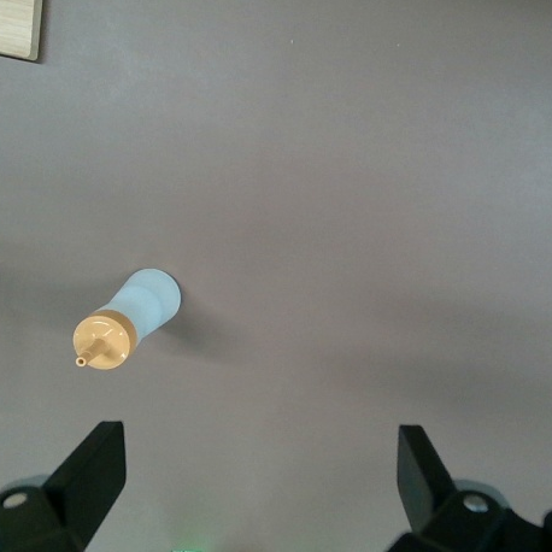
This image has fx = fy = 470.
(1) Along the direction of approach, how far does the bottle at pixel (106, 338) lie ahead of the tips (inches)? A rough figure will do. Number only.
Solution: 10
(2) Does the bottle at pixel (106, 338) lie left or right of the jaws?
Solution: left
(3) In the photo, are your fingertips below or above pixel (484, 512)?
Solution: above
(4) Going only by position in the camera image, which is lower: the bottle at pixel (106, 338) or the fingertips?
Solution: the fingertips
